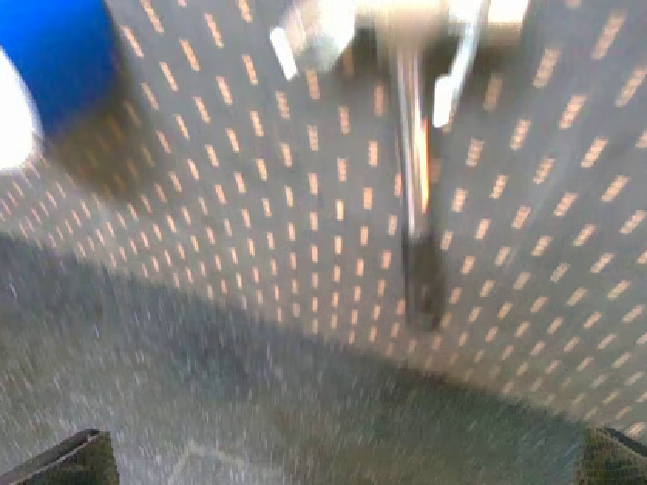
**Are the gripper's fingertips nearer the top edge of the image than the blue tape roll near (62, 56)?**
No.

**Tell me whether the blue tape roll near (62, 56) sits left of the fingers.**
yes

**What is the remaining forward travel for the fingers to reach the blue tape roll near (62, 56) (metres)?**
0.124 m more.

